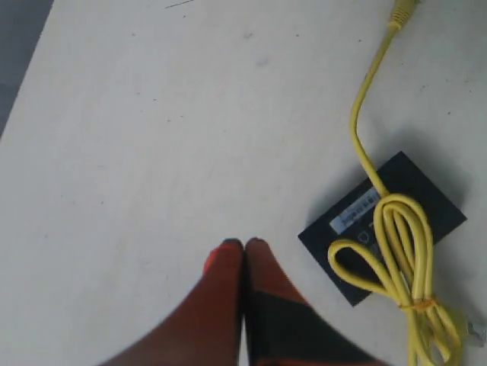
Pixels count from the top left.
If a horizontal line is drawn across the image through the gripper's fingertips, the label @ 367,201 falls above it.
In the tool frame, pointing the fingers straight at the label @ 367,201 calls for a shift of 0.075 m to the right and 0.029 m down.
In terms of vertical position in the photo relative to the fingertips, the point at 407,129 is further up.
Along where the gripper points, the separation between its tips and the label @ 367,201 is 0.106 m.
